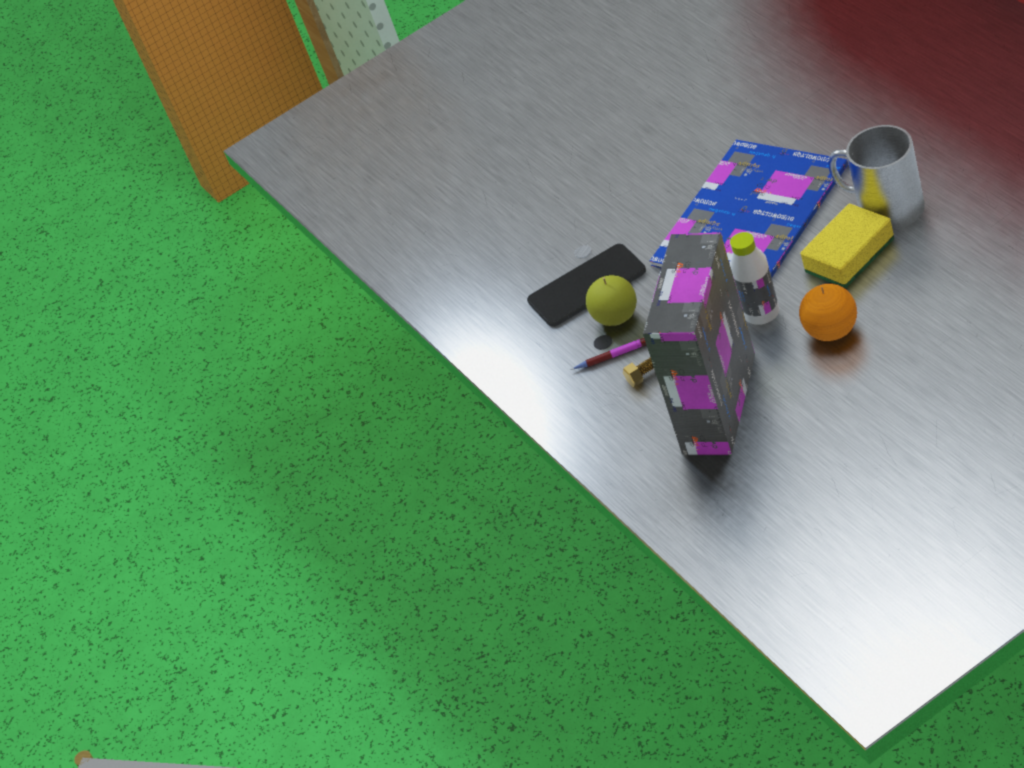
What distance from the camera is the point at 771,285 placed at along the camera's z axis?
3005 mm

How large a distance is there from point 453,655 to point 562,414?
83.2cm

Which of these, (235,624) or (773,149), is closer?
(773,149)

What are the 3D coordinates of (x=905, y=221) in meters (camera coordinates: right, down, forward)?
(0.507, -0.210, 3.080)

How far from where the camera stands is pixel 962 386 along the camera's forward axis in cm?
286.5

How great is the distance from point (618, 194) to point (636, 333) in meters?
0.283

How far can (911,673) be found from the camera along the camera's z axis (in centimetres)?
259.1

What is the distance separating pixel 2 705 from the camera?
3922mm

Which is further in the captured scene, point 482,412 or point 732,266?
point 482,412

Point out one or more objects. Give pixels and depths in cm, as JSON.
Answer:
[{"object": "phone", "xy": [578, 282], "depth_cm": 317.0}, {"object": "box", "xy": [700, 343], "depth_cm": 276.7}]

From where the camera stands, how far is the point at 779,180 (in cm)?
320.2

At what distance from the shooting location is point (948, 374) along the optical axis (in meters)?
2.885

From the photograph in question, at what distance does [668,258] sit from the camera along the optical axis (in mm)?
2847

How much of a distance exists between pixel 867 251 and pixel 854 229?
3.6cm

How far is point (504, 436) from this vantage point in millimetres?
4046

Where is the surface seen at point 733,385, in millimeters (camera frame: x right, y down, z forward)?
(269, 2, 2899)

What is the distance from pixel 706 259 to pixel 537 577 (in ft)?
3.583

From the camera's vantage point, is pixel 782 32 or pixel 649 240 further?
pixel 782 32
